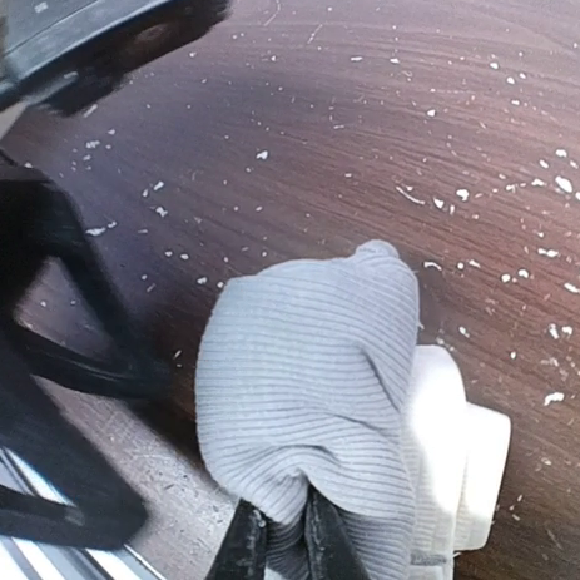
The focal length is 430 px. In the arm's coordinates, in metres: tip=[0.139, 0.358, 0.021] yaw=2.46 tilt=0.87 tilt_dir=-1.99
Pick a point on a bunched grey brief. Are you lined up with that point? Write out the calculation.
Bunched grey brief: pixel (307, 405)
Where the gripper would land if lowered vertically: (288, 505)
Offset right in the image: about 0.010 m
Offset up in the image: about 0.023 m
Image right, in the arm's axes = (cos(yaw), sin(yaw)) = (cos(2.46), sin(2.46)) = (-0.777, 0.630)
Image up, in the arm's axes = (-sin(yaw), cos(yaw)) = (-0.630, -0.777)
Move = offset right * image right + offset up * image up = 0.010 * (-0.777, 0.630) + 0.023 * (-0.630, -0.777) = (-0.022, -0.012) m
New position = tip + move = (0.139, 0.358) + (-0.022, -0.012) = (0.117, 0.346) m
Distance to move = sqrt((-0.022)^2 + (-0.012)^2) = 0.025 m
Lined up (within 0.02 m)? 0.025 >= 0.02, so no
